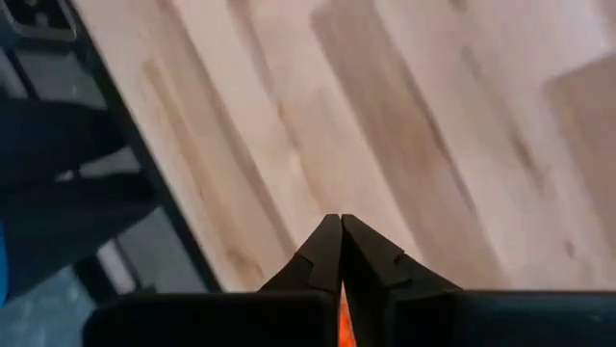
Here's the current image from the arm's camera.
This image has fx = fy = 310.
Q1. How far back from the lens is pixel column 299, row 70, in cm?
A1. Approx. 21.1 centimetres

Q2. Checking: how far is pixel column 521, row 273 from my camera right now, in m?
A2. Approx. 0.192 metres

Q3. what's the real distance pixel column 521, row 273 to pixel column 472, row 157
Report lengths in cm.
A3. Approx. 7.9 centimetres

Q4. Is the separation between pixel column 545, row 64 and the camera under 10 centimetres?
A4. Nope

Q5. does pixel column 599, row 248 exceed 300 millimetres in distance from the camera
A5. Nope

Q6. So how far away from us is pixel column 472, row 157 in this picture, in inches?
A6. Approx. 7.3 inches

